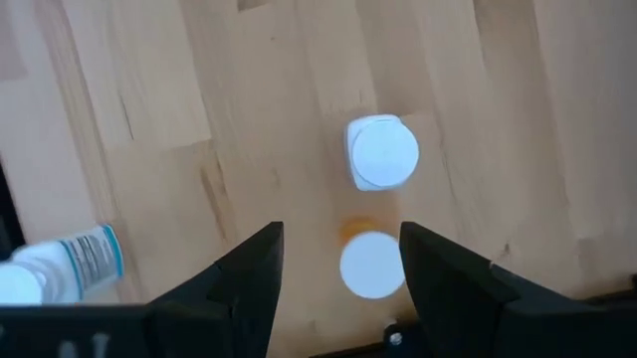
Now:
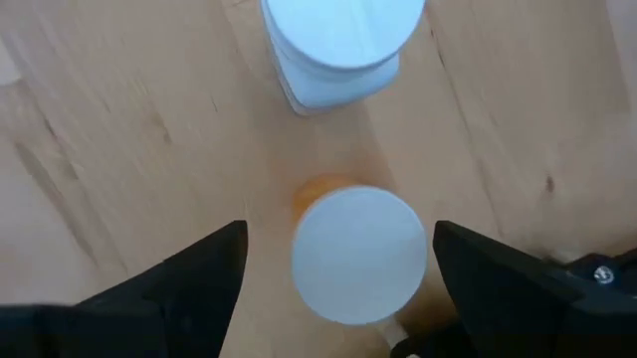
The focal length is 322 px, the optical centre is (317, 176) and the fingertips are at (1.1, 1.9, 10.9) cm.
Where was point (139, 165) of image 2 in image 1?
[260, 194]
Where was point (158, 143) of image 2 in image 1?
[272, 185]
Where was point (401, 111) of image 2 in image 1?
[415, 187]
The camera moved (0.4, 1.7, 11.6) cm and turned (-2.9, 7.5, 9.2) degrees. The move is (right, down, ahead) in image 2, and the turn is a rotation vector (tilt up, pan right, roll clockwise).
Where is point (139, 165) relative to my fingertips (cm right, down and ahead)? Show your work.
In image 1: (260, 194)
Lens distortion: small
Corrected for the turn = (260, 194) rotated by (2.9, -7.5, -9.2) degrees = (218, 191)
Shift in x = 218 - 139 = 79 px
Pixels from centre = 218 - 317 = -99 px
Depth = (focal length * move right - pixels from centre * move ahead) / shift = (322 * 0.4 - (-99) * 11.6) / 79 = (128.8 - (-1148.4)) / 79 = 1277.2 / 79 = 16.2 cm
Right of the camera = (x - centre x) * depth / focal length = (139 - 317) * 16.2 / 322 = -9.0 cm
Down from the camera = (y - centre y) * depth / focal length = (165 - 176) * 16.2 / 322 = -0.6 cm
From the fingertips = (right, down, depth) - fingertips = (-9.0, -0.6, 16.2) - (1.1, 1.9, 10.9) = (-10.1, -2.5, 5.3) cm
Between the fingers? no
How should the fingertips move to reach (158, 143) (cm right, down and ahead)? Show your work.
In image 1: (272, 185)
Lens distortion: small
Corrected for the turn = (272, 185) rotated by (2.9, -7.5, -9.2) degrees = (229, 179)
Shift in x = 229 - 158 = 71 px
Pixels from centre = 229 - 317 = -88 px
Depth = (focal length * move right - pixels from centre * move ahead) / shift = (322 * 0.4 - (-88) * 11.6) / 71 = (128.8 - (-1020.8)) / 71 = 1149.6 / 71 = 16.2 cm
Right of the camera = (x - centre x) * depth / focal length = (158 - 317) * 16.2 / 322 = -8.0 cm
Down from the camera = (y - centre y) * depth / focal length = (143 - 176) * 16.2 / 322 = -1.7 cm
From the fingertips = (right, down, depth) - fingertips = (-8.0, -1.7, 16.2) - (1.1, 1.9, 10.9) = (-9.1, -3.6, 5.3) cm
Between the fingers? no
